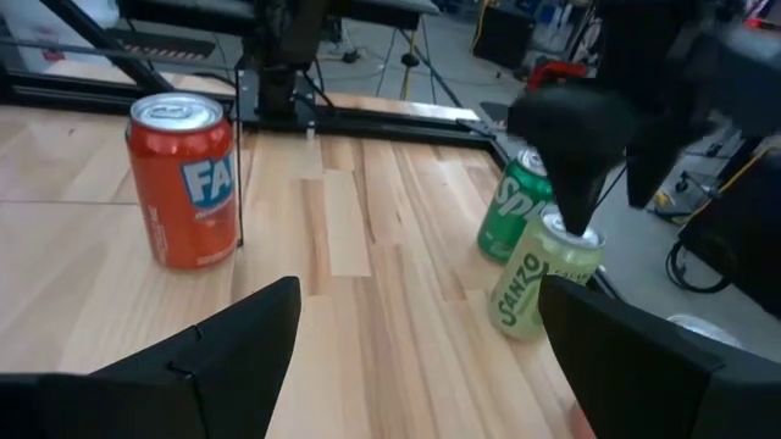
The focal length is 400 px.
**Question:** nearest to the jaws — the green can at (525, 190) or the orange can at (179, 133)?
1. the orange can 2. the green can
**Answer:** 1.

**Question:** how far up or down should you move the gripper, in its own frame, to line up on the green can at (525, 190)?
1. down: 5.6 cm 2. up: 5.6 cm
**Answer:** 1.

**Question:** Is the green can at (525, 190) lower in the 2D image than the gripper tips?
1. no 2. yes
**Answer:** 1.

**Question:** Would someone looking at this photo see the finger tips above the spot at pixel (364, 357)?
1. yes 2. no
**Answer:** 1.

